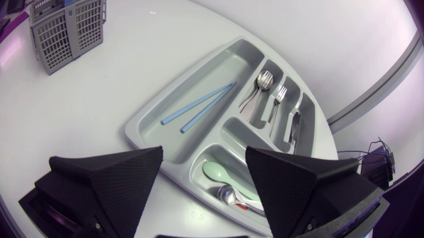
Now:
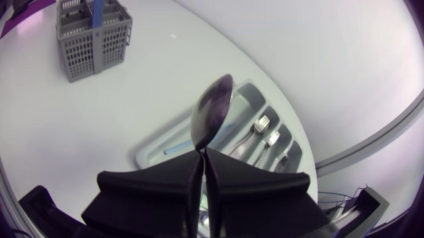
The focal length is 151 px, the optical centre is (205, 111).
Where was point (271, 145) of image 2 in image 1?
[280, 101]
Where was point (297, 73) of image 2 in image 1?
[288, 30]
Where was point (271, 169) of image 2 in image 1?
[287, 128]
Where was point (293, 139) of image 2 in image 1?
[302, 92]
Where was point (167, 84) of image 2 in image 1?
[153, 54]
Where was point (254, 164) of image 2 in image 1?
[268, 123]
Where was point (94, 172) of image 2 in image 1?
hidden
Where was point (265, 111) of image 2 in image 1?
[265, 65]
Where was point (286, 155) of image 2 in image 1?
[298, 111]
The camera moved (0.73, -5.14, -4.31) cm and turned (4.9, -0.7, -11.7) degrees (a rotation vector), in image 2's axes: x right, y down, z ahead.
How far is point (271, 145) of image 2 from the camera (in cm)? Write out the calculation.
Match in image 1: (280, 101)
Lens distortion: too large to triangulate
Depth: about 39.0 cm
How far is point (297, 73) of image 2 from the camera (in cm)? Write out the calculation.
Match in image 1: (288, 30)
Lens distortion: too large to triangulate
Depth: about 55.7 cm
